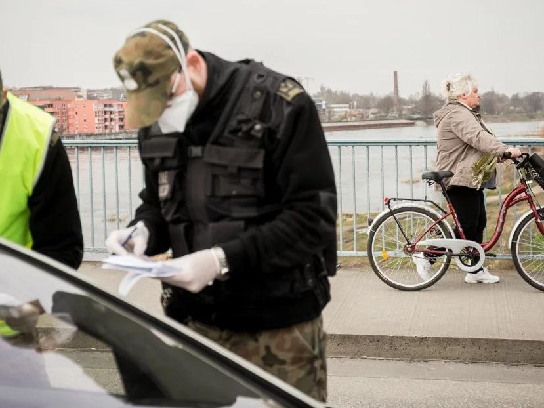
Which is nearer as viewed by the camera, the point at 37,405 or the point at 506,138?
the point at 37,405

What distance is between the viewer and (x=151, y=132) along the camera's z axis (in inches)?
102

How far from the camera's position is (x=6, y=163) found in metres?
2.70

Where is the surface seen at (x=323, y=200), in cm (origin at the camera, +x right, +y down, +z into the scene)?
(13, -1, 244)

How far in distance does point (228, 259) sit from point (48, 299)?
2.01 ft

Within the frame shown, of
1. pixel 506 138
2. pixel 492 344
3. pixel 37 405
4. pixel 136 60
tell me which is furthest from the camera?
pixel 506 138

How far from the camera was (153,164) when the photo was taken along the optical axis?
2.60m

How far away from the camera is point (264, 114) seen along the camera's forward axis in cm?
246

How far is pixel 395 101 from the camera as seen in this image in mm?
11903

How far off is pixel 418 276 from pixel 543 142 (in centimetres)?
162

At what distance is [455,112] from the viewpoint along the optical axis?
728 cm

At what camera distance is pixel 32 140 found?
273 cm

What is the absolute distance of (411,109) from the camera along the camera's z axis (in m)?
10.7

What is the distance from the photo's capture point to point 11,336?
1809 millimetres

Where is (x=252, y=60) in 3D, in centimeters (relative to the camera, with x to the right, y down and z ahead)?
(-6, -41, 266)

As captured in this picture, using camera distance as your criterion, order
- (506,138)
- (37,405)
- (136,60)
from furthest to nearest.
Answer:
(506,138) → (136,60) → (37,405)

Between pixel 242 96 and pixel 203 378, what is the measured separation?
90cm

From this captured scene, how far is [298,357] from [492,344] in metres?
3.44

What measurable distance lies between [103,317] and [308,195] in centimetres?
72

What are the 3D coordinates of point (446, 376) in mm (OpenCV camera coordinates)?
(1031, 1018, 5457)

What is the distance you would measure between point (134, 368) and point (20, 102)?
1340 mm

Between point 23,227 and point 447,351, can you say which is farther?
point 447,351

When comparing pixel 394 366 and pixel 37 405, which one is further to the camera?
pixel 394 366
